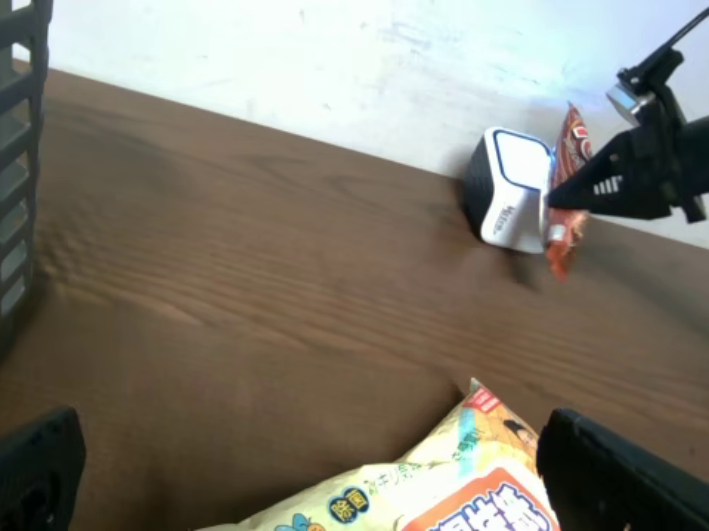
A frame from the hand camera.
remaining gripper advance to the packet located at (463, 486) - 84 mm
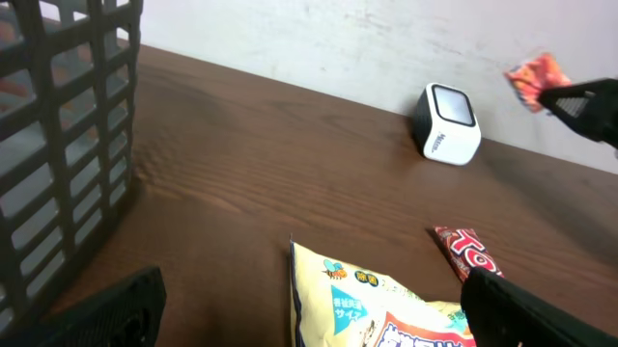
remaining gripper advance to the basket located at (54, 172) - 61 mm
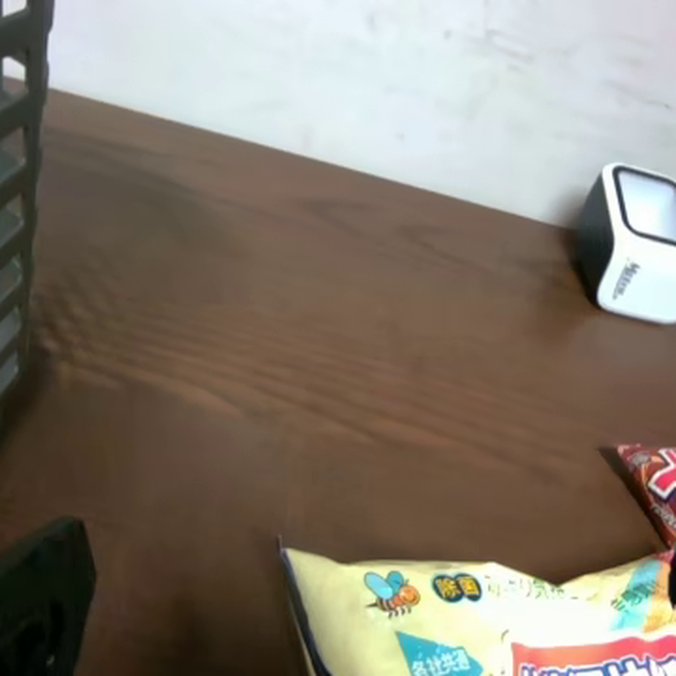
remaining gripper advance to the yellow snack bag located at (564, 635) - 80 mm
